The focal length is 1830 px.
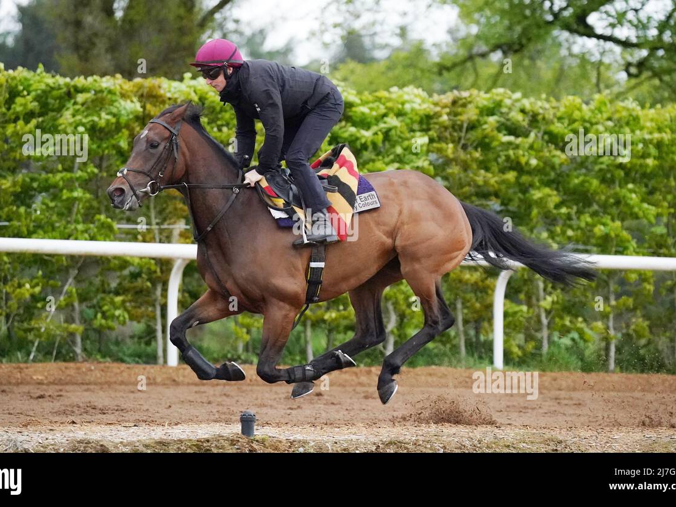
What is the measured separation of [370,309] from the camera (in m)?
13.1

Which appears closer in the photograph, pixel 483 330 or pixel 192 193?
pixel 192 193

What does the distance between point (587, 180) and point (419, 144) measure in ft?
6.44

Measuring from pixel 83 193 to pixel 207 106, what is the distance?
5.36 ft

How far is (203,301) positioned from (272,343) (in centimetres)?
60

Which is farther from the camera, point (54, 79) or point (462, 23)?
point (462, 23)

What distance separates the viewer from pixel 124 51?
956 inches

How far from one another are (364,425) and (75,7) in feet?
40.9

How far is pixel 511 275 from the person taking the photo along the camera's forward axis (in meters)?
18.5

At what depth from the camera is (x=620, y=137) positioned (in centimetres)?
1977

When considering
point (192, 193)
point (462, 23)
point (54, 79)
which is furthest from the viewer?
point (462, 23)

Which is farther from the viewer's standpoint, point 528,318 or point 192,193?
point 528,318

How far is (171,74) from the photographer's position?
24563 mm

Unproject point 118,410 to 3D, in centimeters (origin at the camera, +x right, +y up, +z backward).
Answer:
(-167, -119, -1393)

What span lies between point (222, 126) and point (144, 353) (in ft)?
8.14

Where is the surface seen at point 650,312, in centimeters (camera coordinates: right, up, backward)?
(348, -65, -2040)

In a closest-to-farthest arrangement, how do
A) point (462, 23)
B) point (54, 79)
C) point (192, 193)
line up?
1. point (192, 193)
2. point (54, 79)
3. point (462, 23)

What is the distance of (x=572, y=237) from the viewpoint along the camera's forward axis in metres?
19.6

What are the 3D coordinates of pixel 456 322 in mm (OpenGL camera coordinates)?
(1271, -737, -19712)

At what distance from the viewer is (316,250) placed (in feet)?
38.1

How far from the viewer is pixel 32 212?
17980 mm

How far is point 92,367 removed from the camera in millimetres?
17562
